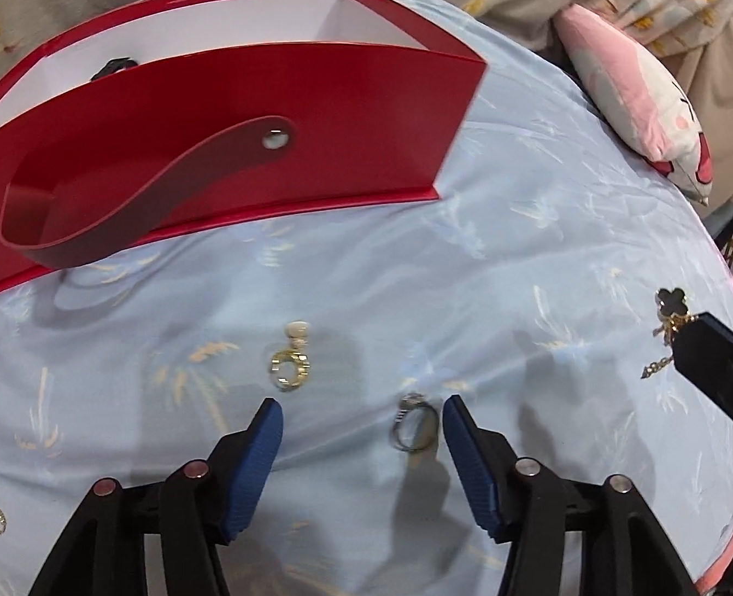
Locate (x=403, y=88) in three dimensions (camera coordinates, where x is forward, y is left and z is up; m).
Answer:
(0.125, -0.016, 0.091)

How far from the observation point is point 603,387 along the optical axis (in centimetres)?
15.2

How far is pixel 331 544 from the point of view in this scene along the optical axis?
98 millimetres

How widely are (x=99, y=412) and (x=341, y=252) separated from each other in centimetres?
13.6

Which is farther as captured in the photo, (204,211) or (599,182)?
(599,182)

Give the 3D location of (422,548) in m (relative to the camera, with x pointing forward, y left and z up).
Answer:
(0.102, -0.022, -0.096)

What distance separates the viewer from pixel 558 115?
1.143 ft

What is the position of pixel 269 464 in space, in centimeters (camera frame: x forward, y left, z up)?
(9.5, 3.1, -5.3)

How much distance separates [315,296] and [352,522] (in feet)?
0.315

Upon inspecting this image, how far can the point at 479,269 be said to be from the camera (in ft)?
0.571

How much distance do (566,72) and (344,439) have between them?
2.313 feet

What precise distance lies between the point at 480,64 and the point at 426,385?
14.6 centimetres

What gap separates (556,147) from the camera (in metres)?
0.287

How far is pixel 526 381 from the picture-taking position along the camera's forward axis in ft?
0.477

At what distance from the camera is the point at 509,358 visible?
150 mm

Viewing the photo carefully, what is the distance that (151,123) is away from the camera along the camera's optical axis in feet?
0.321

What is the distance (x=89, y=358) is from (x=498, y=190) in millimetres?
262

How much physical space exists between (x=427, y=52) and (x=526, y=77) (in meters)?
0.424

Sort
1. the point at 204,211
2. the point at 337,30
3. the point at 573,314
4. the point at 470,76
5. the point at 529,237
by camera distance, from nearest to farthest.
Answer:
the point at 470,76, the point at 204,211, the point at 573,314, the point at 529,237, the point at 337,30

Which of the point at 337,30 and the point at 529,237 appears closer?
the point at 529,237

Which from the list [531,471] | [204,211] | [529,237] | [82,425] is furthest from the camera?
[529,237]

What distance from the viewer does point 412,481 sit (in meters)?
0.116

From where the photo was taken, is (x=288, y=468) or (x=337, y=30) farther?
(x=337, y=30)
